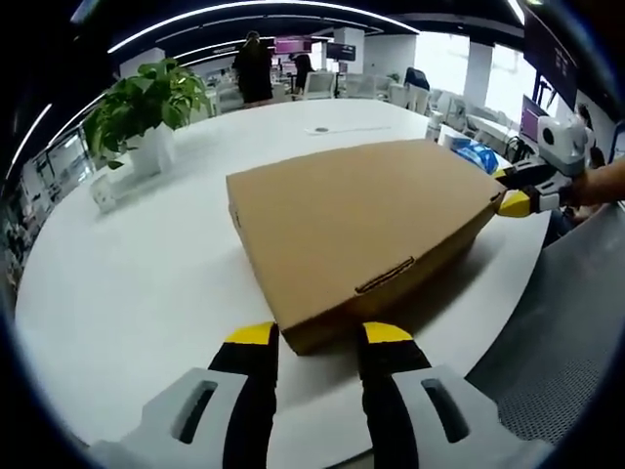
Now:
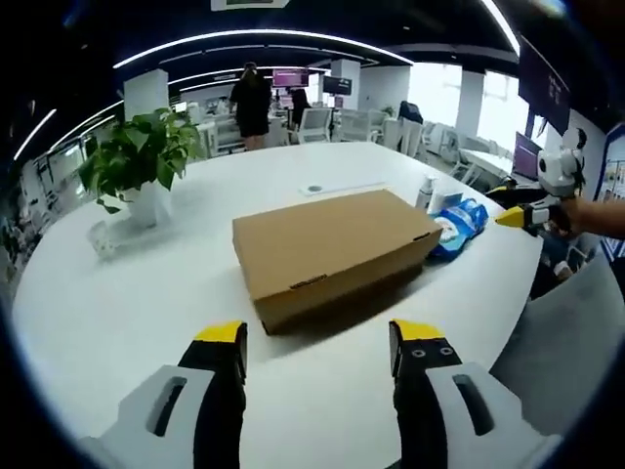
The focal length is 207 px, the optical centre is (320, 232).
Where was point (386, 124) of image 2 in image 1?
[392, 89]
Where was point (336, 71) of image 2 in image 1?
[339, 39]
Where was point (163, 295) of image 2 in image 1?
[162, 228]
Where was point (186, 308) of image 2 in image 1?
[184, 235]
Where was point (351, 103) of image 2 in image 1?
[355, 68]
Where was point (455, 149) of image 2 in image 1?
[463, 116]
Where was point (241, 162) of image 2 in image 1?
[246, 116]
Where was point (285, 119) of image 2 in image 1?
[289, 87]
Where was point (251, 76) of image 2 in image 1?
[254, 45]
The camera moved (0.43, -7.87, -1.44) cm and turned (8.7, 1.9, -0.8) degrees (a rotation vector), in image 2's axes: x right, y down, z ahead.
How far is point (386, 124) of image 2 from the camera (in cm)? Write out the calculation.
In image 1: (392, 89)
Lens distortion: too large to triangulate
Depth by eye ≈ 363.5 cm
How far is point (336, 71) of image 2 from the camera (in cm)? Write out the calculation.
In image 1: (339, 39)
Lens distortion: too large to triangulate
Depth by eye ≈ 524.1 cm
